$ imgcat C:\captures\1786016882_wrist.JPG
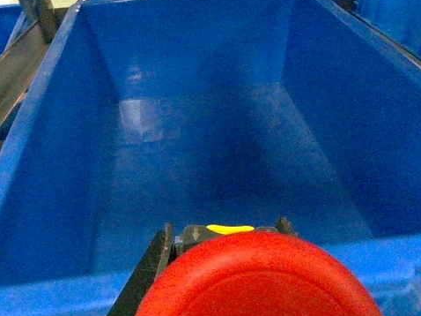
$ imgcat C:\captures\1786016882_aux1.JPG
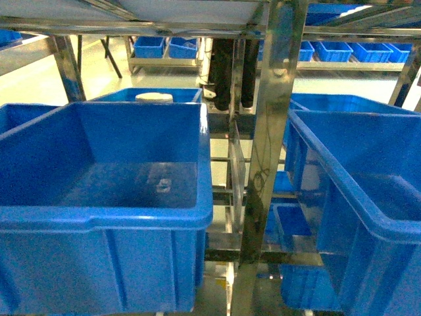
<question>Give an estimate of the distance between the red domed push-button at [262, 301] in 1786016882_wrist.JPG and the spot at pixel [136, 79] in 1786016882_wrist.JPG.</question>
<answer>Roughly 58.8 cm.</answer>
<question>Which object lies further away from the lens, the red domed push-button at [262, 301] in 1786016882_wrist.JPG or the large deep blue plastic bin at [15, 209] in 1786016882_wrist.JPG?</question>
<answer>The large deep blue plastic bin.</answer>
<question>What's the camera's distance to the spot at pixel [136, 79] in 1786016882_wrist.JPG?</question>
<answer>Roughly 60.9 cm.</answer>
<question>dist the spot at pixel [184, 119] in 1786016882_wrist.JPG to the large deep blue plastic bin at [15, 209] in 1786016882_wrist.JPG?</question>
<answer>Roughly 37.2 cm.</answer>
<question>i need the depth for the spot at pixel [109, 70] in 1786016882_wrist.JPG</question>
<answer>Roughly 59.1 cm.</answer>
